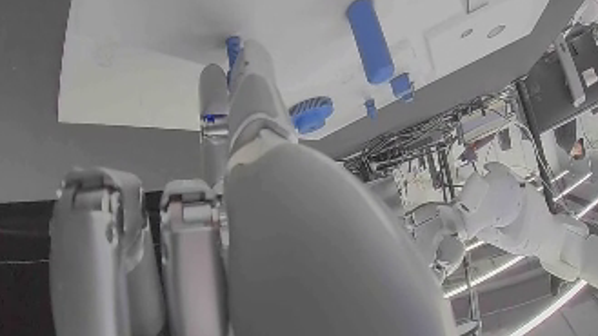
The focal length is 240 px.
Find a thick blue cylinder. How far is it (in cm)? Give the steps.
Location: (371, 40)
Endpoints: (357, 1), (384, 82)
Size in pixels = sqrt((384 - 357)^2 + (82 - 1)^2) = 85 px
True size ≈ 4.1 cm
Depth = focal length * true size / size in pixels = 240 * 4.1 / 85 = 11.6 cm
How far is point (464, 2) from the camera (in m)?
0.135
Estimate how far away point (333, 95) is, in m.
0.283
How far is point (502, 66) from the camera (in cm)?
36.9
